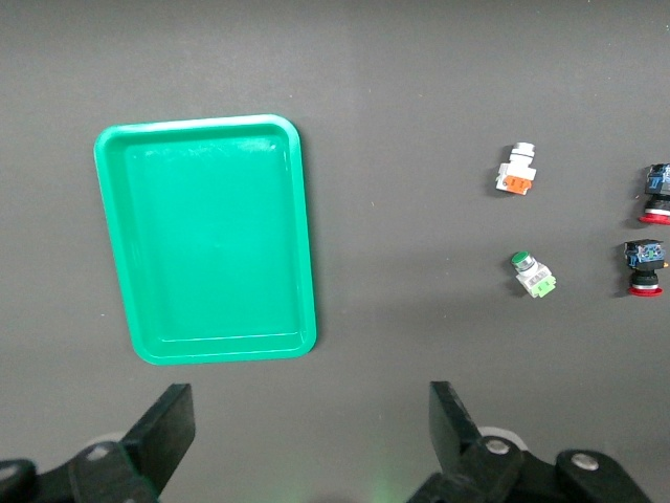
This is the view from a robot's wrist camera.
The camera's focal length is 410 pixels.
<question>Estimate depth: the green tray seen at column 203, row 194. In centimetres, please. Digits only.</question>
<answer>55.3</answer>
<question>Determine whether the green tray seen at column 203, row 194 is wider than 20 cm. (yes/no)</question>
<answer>Yes.</answer>
